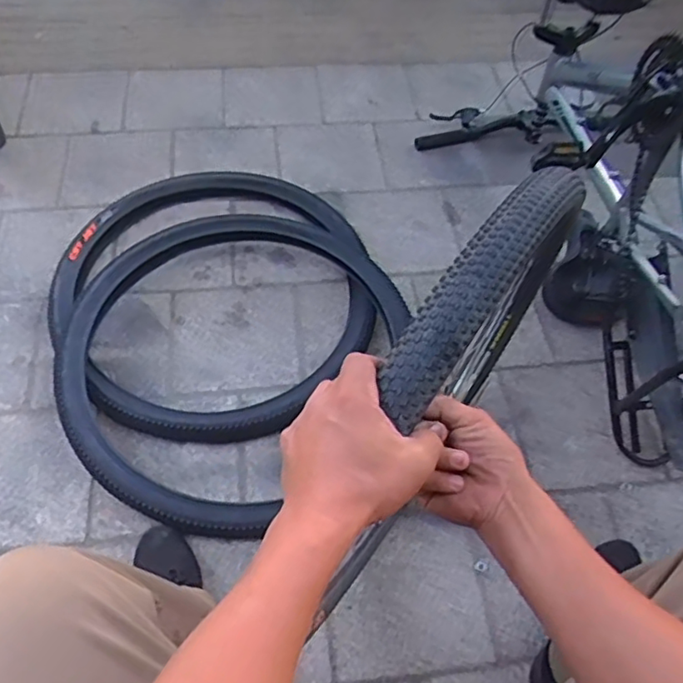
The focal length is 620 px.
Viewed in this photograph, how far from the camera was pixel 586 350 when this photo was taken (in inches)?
48.26

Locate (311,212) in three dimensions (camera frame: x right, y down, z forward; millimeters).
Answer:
(-65, -277, 1323)

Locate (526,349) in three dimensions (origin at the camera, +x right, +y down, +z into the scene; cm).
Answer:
(36.7, 1.6, 121.8)

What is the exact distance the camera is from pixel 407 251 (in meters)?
1.31

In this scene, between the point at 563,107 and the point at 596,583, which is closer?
the point at 596,583

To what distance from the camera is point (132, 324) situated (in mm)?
1206

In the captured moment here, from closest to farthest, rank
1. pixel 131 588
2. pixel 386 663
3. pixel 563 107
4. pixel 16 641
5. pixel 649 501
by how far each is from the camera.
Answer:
1. pixel 16 641
2. pixel 131 588
3. pixel 386 663
4. pixel 649 501
5. pixel 563 107

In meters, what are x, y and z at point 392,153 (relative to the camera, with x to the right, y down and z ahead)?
(0.121, -0.443, 1.451)

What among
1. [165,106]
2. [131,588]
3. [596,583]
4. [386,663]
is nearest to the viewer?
[596,583]

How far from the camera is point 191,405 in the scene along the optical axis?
1.11m

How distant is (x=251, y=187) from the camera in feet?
4.40

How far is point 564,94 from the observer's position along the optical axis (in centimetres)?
131.7

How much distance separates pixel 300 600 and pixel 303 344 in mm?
835

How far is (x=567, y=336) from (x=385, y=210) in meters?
0.47

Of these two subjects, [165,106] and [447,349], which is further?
[165,106]

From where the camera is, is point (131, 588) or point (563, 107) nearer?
point (131, 588)

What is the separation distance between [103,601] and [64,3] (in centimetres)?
194.0

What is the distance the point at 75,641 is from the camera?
45.7 cm

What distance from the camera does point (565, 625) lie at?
19.00 inches

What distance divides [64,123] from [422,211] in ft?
2.85

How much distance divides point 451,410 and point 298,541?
8.53 inches

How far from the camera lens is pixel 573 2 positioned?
1167 millimetres

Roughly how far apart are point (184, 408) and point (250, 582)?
0.76m
